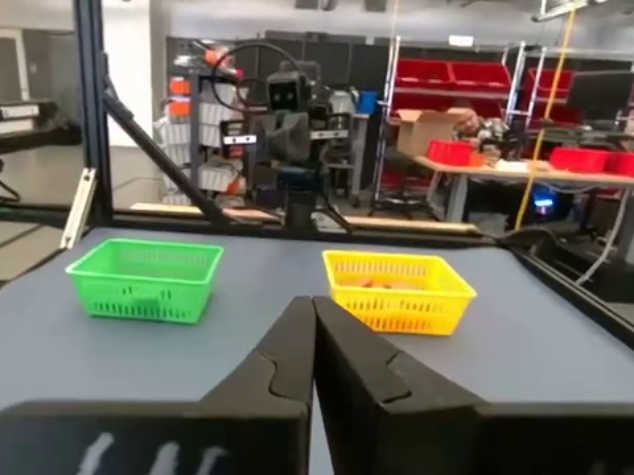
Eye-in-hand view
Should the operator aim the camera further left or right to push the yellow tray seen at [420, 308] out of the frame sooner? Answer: Left.
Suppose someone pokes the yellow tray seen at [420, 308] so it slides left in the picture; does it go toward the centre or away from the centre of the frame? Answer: Toward the centre.
